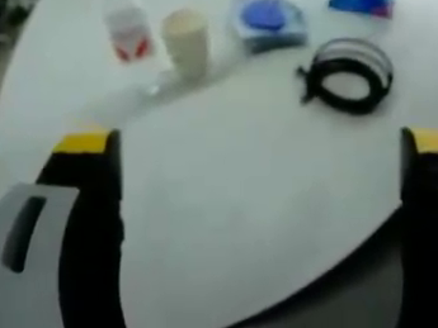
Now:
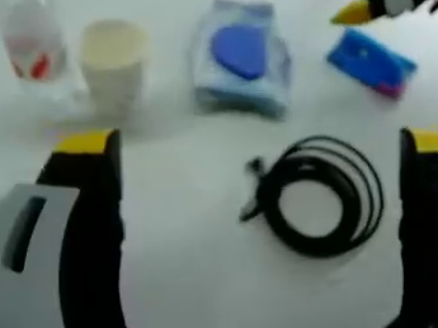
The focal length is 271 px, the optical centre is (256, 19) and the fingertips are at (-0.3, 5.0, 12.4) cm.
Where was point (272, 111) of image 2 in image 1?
[299, 41]
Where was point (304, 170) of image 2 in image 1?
[334, 66]
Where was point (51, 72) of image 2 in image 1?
[149, 50]
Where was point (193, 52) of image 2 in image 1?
[232, 24]
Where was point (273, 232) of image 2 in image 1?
[327, 104]
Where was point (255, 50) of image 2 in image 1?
[274, 12]
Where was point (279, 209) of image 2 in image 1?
[326, 89]
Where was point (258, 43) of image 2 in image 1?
[275, 8]
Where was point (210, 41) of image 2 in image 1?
[241, 15]
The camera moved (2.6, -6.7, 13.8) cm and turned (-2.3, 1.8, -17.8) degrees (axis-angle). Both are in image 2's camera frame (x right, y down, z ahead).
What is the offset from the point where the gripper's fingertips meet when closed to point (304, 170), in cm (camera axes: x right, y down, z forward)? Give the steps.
In image 1: (334, 66)
Lens distortion: too large to triangulate
Estimated depth: about 22.6 cm
Right of the camera: about 4.5 cm
Down from the camera: about 14.4 cm
From the fingertips = (right, down, depth) - fingertips = (4.5, 14.4, 22.6) - (-0.3, 5.0, 12.4) = (4.8, 9.4, 10.2) cm
Would closing now pinch that exact spot? no
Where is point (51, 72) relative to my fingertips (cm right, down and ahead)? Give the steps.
In image 1: (149, 50)
Lens distortion: too large to triangulate
Estimated depth: about 17.5 cm
Right of the camera: about -17.2 cm
Down from the camera: about 4.5 cm
From the fingertips = (right, down, depth) - fingertips = (-17.2, 4.5, 17.5) - (-0.3, 5.0, 12.4) = (-16.9, -0.5, 5.1) cm
Would closing now pinch that exact spot? no
